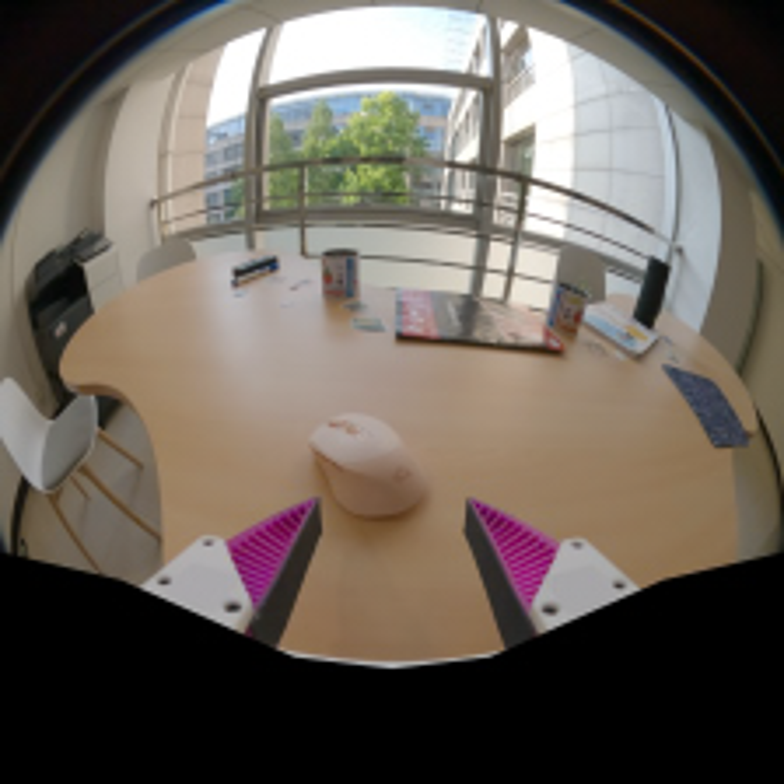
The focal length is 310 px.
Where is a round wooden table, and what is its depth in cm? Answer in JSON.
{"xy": [211, 386], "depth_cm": 33.6}
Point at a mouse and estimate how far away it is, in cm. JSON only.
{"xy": [365, 463], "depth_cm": 22.1}
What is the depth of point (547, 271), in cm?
166.7
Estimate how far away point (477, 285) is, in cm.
181.6
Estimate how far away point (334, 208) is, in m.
1.621
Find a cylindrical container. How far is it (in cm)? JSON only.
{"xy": [341, 271], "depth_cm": 52.3}
